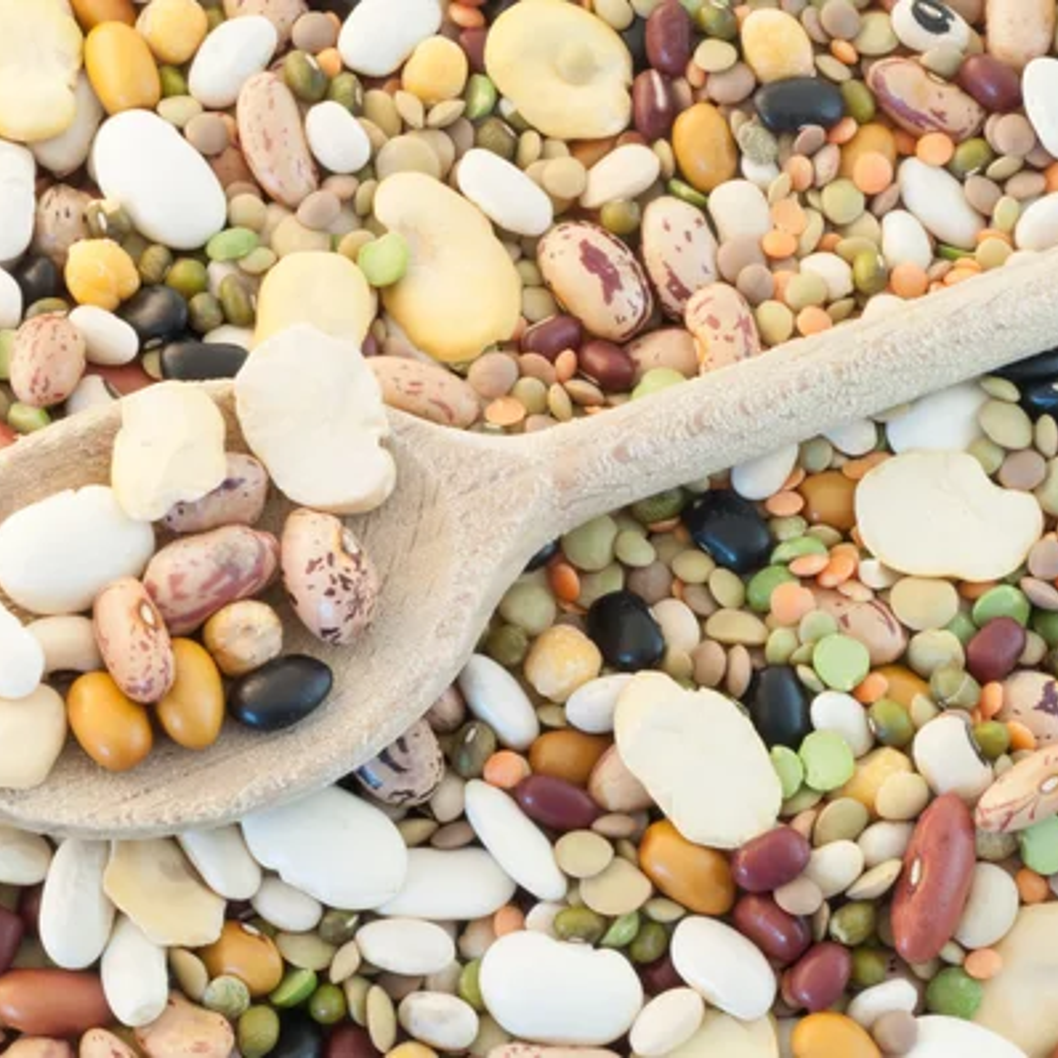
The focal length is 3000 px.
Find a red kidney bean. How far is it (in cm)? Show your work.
Pixel: (934, 878)
Endpoints: (913, 960), (955, 796)
Apparent span = sqrt((955 - 913)**2 + (960 - 796)**2) = 169 px
Real span ~ 1.7 cm
Distance from the camera = focal length * real span / apparent span = 3000 * 1.7 / 169 = 30.2 cm
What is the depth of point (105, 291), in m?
0.32
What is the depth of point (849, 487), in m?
0.32
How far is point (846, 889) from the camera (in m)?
0.30
